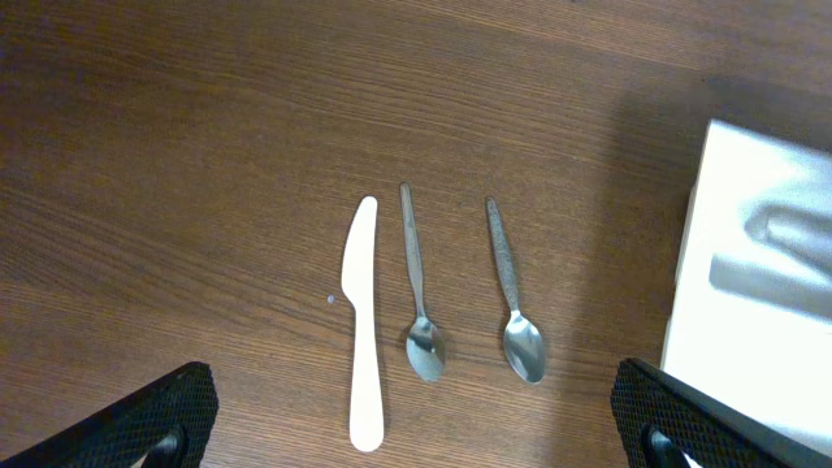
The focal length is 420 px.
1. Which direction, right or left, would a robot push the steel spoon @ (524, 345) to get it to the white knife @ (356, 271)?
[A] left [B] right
A
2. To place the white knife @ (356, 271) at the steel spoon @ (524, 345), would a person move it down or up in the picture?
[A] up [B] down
B
